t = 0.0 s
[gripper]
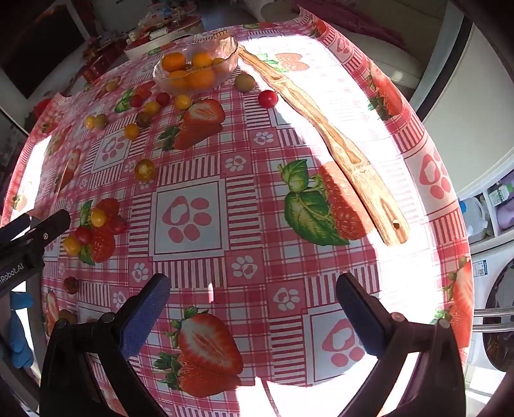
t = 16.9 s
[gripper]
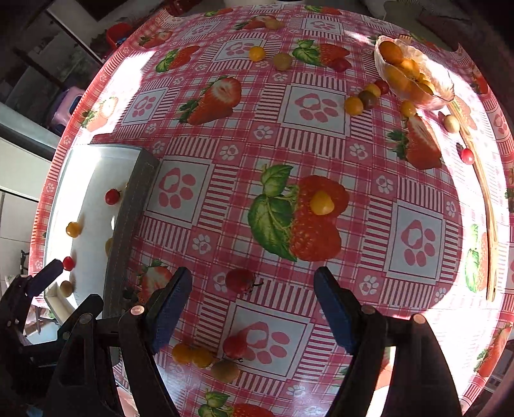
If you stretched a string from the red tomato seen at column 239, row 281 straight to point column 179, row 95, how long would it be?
251 millimetres
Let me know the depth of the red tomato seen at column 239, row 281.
148 millimetres
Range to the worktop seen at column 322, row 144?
172 millimetres
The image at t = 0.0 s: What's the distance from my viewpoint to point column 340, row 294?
97 millimetres
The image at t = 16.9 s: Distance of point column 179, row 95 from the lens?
222 millimetres
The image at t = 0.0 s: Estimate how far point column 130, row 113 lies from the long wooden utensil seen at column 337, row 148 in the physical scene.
296 millimetres
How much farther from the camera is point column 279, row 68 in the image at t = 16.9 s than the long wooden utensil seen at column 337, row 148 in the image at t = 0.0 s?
26 millimetres
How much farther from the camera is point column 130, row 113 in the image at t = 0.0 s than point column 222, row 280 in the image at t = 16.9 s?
65 millimetres
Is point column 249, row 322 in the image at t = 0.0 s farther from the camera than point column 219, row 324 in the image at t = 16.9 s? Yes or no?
no
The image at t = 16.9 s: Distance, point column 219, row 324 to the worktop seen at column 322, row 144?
194 millimetres
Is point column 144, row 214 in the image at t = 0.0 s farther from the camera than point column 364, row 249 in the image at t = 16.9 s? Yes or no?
yes
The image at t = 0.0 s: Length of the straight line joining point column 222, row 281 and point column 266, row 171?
100 millimetres
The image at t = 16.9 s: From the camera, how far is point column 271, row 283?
159 millimetres
